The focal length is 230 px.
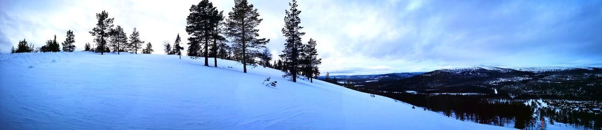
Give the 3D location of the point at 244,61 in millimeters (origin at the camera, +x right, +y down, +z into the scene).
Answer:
(-6377, -421, 25328)

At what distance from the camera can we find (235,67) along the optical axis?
3434 cm

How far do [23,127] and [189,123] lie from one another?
11.3 ft

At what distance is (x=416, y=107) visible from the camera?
84.7ft

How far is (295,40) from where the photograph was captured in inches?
1051

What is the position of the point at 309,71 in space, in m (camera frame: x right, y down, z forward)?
(1.17, 0.84, 30.23)

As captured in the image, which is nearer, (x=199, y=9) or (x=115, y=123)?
(x=115, y=123)

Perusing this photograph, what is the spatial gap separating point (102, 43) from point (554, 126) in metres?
115

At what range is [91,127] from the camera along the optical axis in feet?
19.0

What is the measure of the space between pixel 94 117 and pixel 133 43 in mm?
63990

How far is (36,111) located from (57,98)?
1.74 m

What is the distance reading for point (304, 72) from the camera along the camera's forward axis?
30.0 metres

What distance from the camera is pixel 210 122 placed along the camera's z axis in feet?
24.5

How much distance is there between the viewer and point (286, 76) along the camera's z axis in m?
32.2

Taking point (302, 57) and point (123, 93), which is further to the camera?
point (302, 57)

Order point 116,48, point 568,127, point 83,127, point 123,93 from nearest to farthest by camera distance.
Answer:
point 83,127
point 123,93
point 116,48
point 568,127

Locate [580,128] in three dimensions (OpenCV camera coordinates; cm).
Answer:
(8742, 1987, 7081)

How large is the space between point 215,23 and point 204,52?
374cm

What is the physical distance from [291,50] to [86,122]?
864 inches

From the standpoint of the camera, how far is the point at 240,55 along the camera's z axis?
26.5 meters

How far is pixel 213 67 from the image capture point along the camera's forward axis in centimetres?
2670

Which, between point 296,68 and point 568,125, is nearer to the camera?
point 296,68

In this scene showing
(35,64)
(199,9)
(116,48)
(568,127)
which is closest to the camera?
(35,64)
